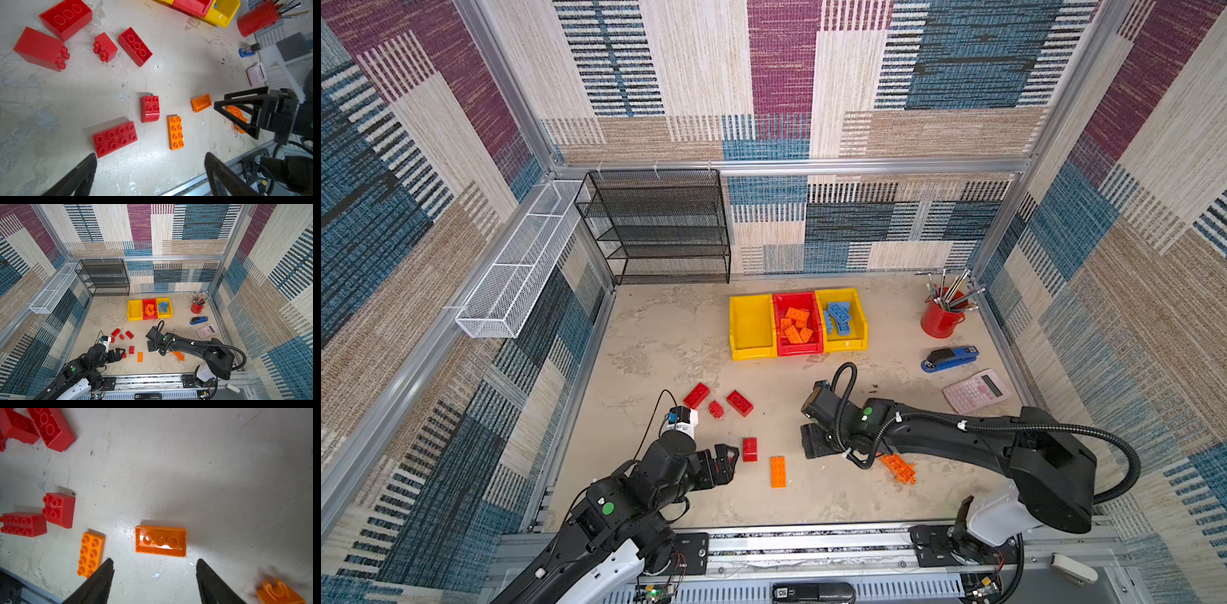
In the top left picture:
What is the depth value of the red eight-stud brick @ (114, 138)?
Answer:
approximately 0.170 meters
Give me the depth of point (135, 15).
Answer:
approximately 0.247 meters
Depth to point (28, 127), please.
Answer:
approximately 0.141 meters
